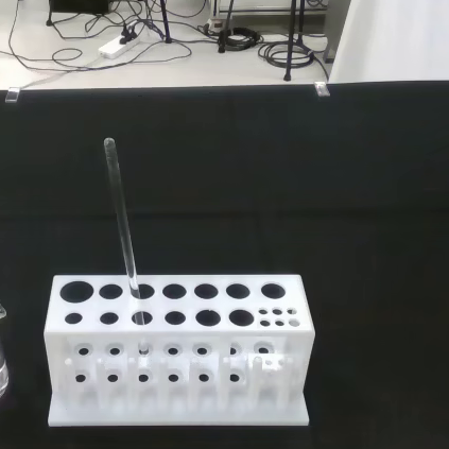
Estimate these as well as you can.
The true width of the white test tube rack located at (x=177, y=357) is 13.2 cm.
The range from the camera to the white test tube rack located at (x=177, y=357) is 55.9 cm.
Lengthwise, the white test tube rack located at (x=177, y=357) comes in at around 22.4 cm.
